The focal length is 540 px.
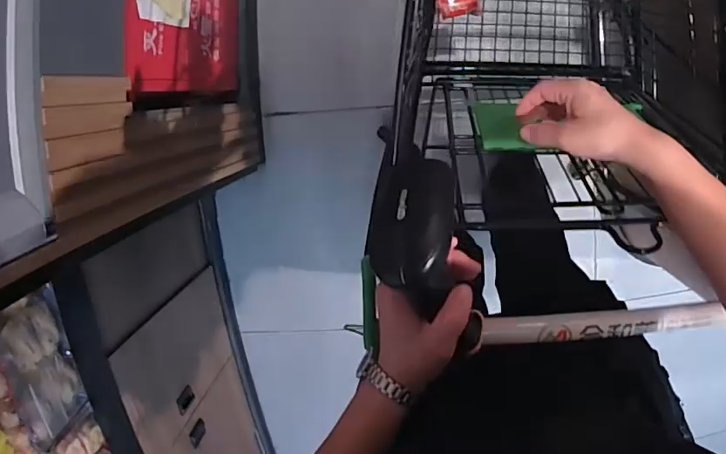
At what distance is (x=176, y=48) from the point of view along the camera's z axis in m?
0.92

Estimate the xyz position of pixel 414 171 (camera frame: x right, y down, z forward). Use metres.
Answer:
(0.039, -0.042, 0.405)

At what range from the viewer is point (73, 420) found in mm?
765

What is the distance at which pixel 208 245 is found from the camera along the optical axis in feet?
4.48

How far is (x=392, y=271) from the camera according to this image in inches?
15.13

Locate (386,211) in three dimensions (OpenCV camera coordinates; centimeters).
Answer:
(1.8, -1.2, 40.5)

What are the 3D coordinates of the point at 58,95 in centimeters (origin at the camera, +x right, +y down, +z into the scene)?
(-36.3, -13.1, 53.6)

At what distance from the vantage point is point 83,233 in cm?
59.3

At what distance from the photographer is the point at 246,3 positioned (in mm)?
1194

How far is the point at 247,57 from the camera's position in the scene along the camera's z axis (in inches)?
49.26

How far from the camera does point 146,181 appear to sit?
74.9cm

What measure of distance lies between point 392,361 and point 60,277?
667mm

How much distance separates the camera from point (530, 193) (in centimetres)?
105.4
